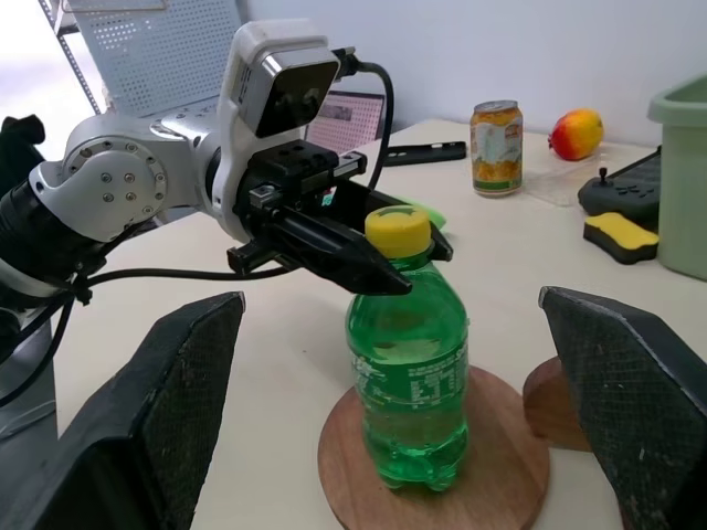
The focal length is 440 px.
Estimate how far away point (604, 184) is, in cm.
48.7
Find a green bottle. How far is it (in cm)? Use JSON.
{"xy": [405, 339], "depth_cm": 19.9}
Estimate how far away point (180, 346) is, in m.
0.070
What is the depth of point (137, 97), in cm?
133.6
